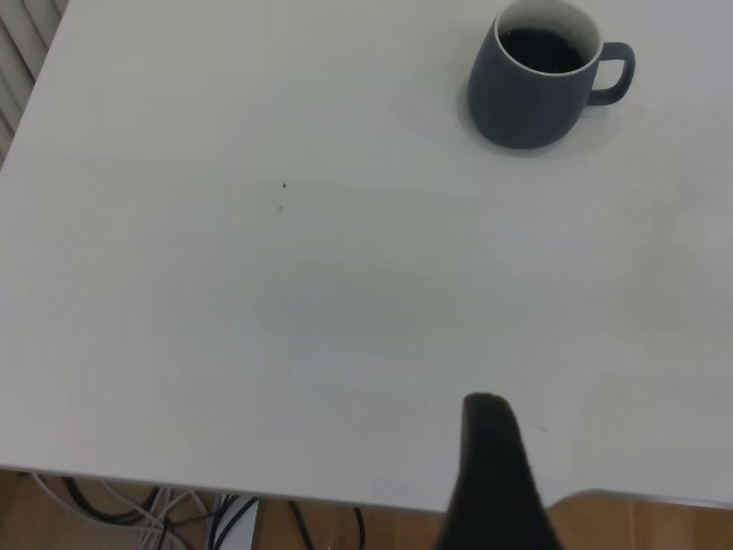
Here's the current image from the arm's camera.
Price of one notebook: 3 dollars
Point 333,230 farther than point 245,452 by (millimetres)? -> ~69 millimeters.
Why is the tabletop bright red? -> The tabletop isn't red; it's white or pale grey.
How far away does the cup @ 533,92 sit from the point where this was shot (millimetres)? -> ~507 millimeters.
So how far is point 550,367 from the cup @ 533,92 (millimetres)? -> ~197 millimeters.
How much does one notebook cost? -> 3 dollars
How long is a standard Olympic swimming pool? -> An Olympic swimming pool is 50 metres long.
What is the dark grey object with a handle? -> A mug
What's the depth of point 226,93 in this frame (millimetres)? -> ~570 millimeters.
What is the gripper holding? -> Nothing
